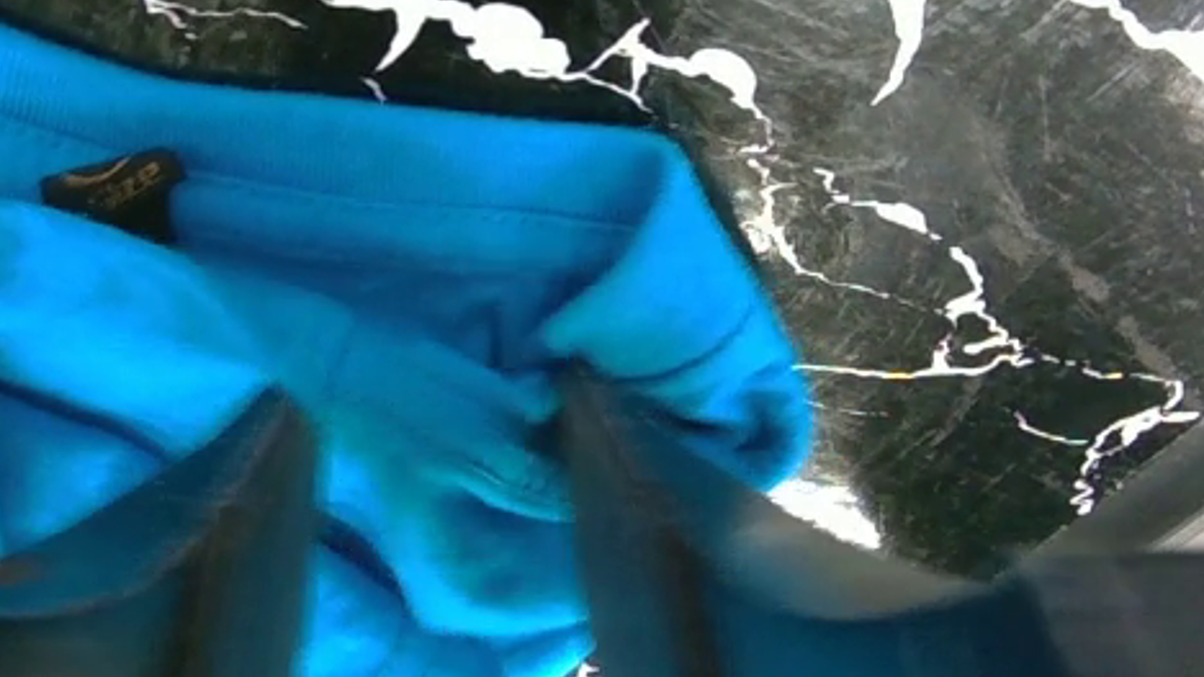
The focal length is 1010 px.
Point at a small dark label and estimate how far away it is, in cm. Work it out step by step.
Pixel: (111, 189)
Opposite edges: (42, 182), (170, 198)
Apparent size = √((170 − 42)² + (198 − 182)²) = 129 px
Actual size ≈ 1.6 cm
Depth = focal length × actual size ÷ apparent size = 1010 × 1.6 ÷ 129 = 12.5 cm
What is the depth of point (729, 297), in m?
0.133
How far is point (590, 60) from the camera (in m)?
0.123
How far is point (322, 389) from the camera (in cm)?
13.4
